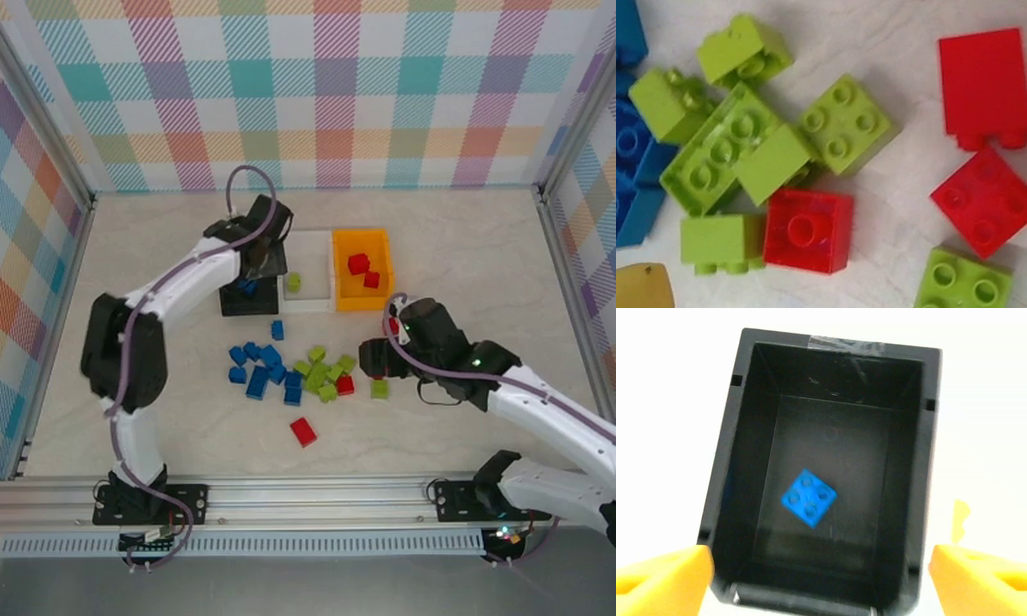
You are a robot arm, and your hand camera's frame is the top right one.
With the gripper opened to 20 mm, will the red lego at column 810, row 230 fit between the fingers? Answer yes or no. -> No
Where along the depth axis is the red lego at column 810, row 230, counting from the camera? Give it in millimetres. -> 219 mm from the camera.
